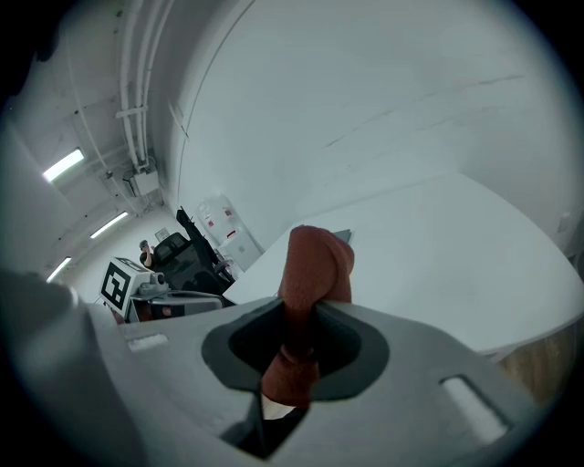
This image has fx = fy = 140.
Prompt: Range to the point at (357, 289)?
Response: 25.7 cm.

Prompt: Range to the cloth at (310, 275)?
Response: 7.8 cm.

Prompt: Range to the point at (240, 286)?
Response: 52.8 cm.

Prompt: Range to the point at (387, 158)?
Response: 49.9 cm.

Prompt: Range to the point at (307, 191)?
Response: 82.0 cm.

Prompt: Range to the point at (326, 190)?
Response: 74.5 cm.

